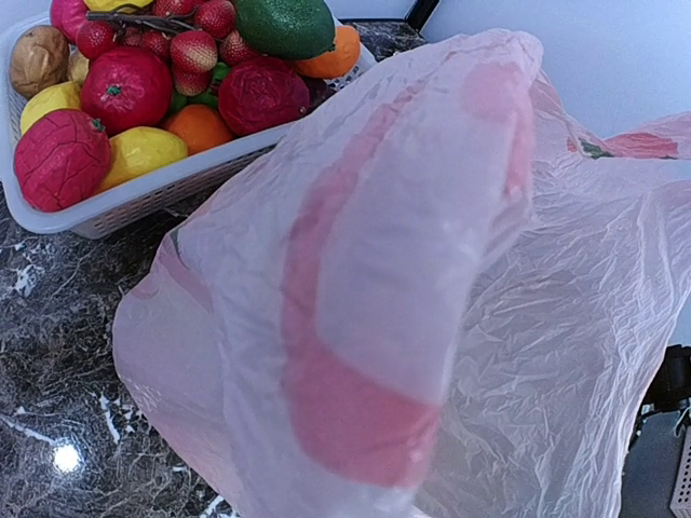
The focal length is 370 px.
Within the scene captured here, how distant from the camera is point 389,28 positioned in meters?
0.587

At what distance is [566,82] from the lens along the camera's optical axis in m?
0.500

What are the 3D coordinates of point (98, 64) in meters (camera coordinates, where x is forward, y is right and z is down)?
(0.204, -0.172, -0.142)

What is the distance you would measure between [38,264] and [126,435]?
167 mm

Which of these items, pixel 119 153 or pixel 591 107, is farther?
pixel 591 107

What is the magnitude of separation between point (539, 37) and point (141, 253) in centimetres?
68.4

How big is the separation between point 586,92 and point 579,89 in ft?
0.049

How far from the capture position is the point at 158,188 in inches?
8.50

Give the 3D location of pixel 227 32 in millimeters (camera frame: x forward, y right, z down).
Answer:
(266, -93, -194)

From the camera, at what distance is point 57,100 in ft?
0.666

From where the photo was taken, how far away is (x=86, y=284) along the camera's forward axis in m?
0.265

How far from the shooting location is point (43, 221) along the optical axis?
17.7 cm

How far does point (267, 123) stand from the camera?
0.268 metres

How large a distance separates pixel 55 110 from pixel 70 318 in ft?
0.554

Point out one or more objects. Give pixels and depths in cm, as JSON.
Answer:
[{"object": "white basket", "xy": [140, 194], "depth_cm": 21.0}]

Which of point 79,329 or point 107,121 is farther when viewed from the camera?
point 79,329

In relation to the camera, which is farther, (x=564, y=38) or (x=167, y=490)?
(x=564, y=38)

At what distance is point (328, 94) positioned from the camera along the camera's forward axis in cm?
34.5
